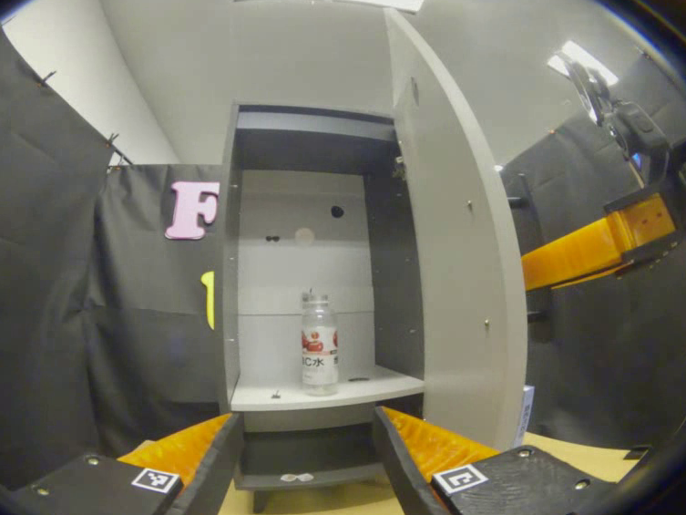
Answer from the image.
**Not the pixel distance, the real one: how far is the spot at (353, 316) from the spot at (115, 72)?
(A) 152.7 centimeters
(B) 290.2 centimeters
(C) 1047.9 centimeters
(D) 551.4 centimeters**
B

**What's the spatial distance between the spot at (127, 306) and the spot at (352, 97)?
(A) 58.2 centimeters
(B) 127.3 centimeters
(C) 26.6 centimeters
(D) 278.6 centimeters**
D

**Give the 3D distance separating the spot at (377, 167) and the spot at (363, 378).
(A) 61.1 centimeters
(B) 121.9 centimeters**
A

**Distance of the spot at (115, 72) from the lens?
(A) 222.5 centimeters
(B) 91.7 centimeters
(C) 346.5 centimeters
(D) 142.9 centimeters**
D

**how far away is the spot at (127, 306) from the camera in this shot
(A) 89.9 centimeters
(B) 292.9 centimeters
(C) 162.3 centimeters**
A

